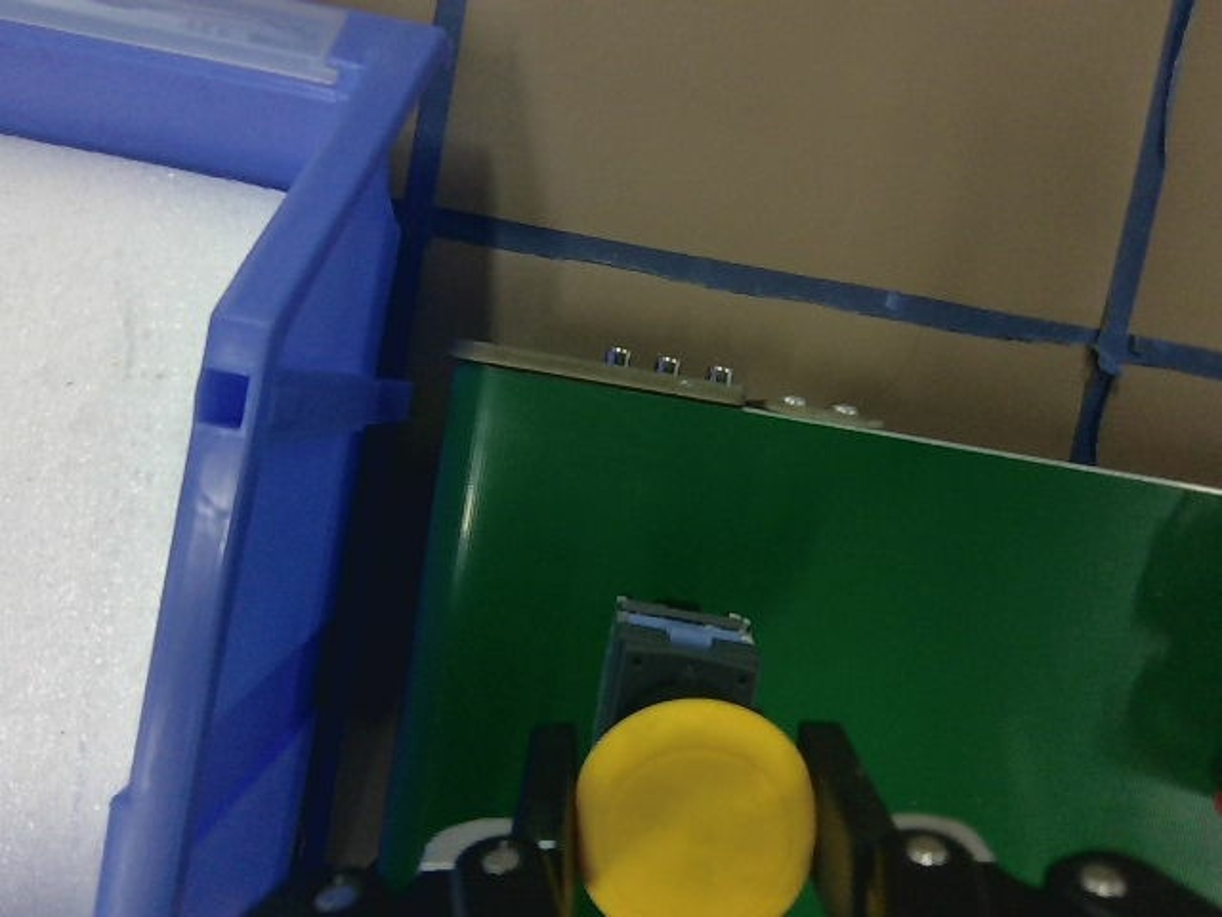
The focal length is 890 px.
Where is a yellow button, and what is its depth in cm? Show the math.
Location: (694, 791)
Opposite edges: (577, 808), (814, 808)
Size in pixels = 814 - 577 = 237 px
Actual size ≈ 3.7 cm
Depth = focal length × actual size / size in pixels = 890 × 3.7 / 237 = 13.9 cm
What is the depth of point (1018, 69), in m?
0.301
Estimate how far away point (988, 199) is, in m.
0.304
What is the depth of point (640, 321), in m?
0.304
